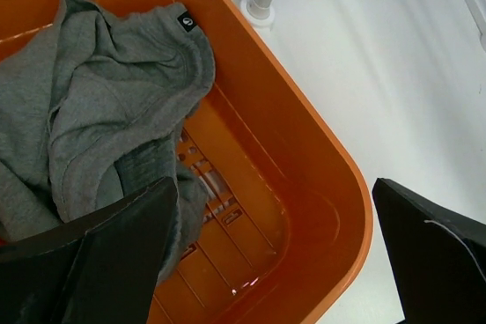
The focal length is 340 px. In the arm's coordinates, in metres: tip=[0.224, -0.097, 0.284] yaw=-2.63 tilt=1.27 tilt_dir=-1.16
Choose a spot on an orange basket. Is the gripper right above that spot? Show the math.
Orange basket: at (282, 246)
Spot straight below the gripper: (200, 243)
Offset right in the picture ≈ 0.095 m
Offset up in the picture ≈ 0.001 m
Picture right, in the arm's axes = (cos(yaw), sin(yaw)) = (cos(-2.63), sin(-2.63)) = (-0.872, -0.490)
Picture up, in the arm's axes = (-sin(yaw), cos(yaw)) = (0.490, -0.872)
Move = offset right * picture right + offset up * picture up = 0.095 * (-0.872, -0.490) + 0.001 * (0.490, -0.872) = (-0.082, -0.047) m
Goal = tip + move = (0.224, -0.097) + (-0.082, -0.047) = (0.142, -0.144) m
Length of the move = sqrt((-0.082)^2 + (-0.047)^2) = 0.095 m
Lined up (within 0.02 m)? 0.095 >= 0.02, so no
